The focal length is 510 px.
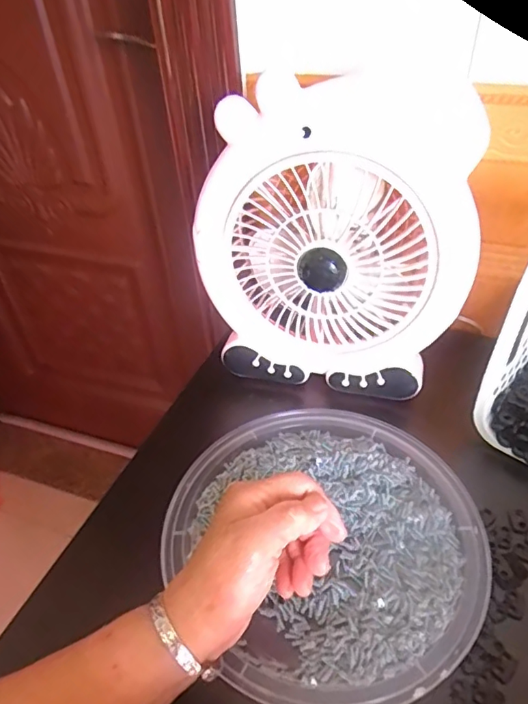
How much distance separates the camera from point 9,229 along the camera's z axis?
3.230 ft

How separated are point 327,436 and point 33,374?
99.7 cm

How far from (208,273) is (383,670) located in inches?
13.56

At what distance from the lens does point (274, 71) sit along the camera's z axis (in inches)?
15.33

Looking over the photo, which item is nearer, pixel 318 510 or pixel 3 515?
pixel 318 510

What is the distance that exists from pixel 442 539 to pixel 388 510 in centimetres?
4.4

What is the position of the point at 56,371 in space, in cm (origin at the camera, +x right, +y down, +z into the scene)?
(-49.8, 4.7, 122.9)

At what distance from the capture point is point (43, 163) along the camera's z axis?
84.5 centimetres

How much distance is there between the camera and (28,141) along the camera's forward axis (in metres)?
0.840

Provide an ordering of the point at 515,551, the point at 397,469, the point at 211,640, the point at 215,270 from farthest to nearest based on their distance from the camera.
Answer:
the point at 215,270 → the point at 397,469 → the point at 515,551 → the point at 211,640

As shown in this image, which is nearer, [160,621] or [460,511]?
[160,621]

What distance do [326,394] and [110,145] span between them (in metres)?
0.565

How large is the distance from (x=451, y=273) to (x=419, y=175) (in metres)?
0.088

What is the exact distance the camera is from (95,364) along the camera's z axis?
1183mm

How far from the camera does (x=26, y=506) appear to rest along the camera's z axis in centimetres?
130.3

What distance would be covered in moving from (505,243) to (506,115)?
0.375ft

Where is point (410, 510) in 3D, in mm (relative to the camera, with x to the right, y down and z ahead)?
(115, 125, 404)

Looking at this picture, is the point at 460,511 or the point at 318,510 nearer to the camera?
the point at 318,510

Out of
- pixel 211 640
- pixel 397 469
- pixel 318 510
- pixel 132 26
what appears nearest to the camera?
pixel 211 640

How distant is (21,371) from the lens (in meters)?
1.231

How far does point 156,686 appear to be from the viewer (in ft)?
0.902

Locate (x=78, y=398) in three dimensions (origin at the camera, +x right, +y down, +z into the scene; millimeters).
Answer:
(-460, 114, 1270)

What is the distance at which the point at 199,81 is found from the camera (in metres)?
0.506
